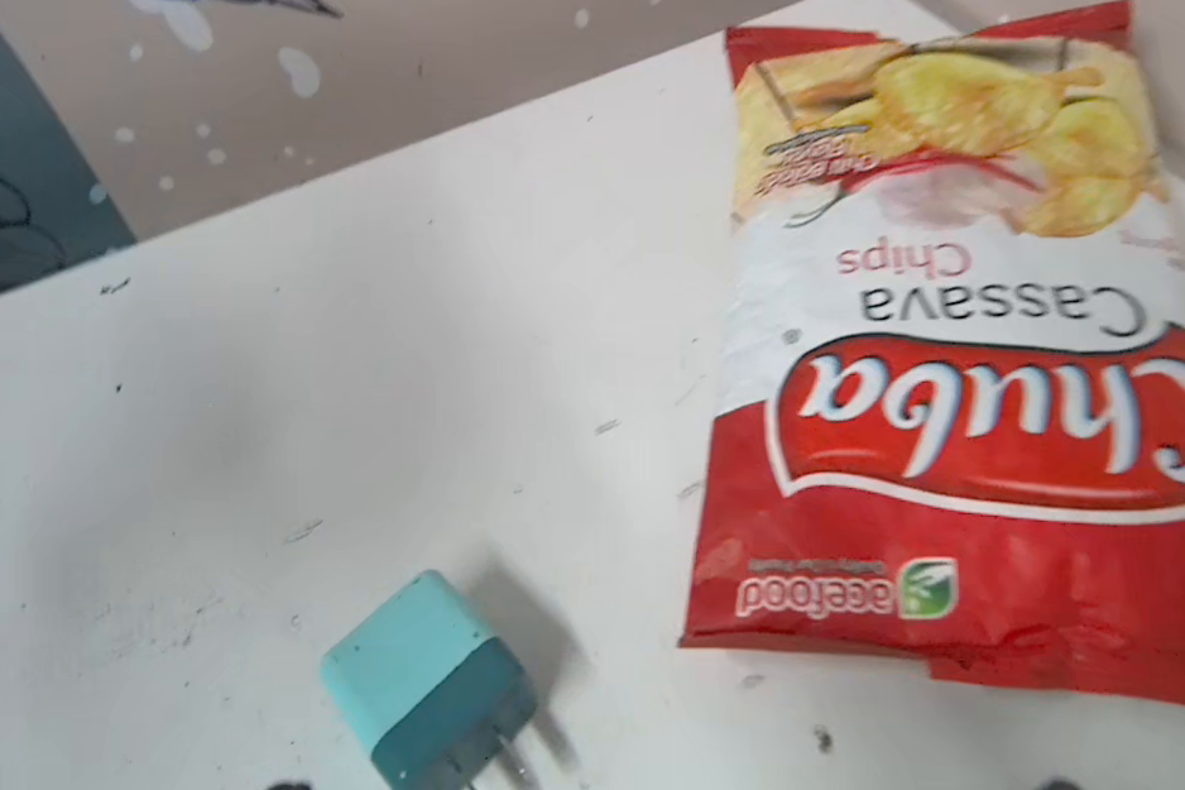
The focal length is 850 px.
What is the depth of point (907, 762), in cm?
22.7
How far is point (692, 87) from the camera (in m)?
0.442
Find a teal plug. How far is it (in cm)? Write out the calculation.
Location: (426, 679)
Edges: (365, 619), (487, 763)
Apparent span = √((487 - 365)² + (763 - 619)²) = 189 px
Actual span ≈ 4.9 cm
Distance = focal length · actual span / apparent span = 850 · 4.9 / 189 = 22.0 cm
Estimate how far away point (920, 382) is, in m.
0.255
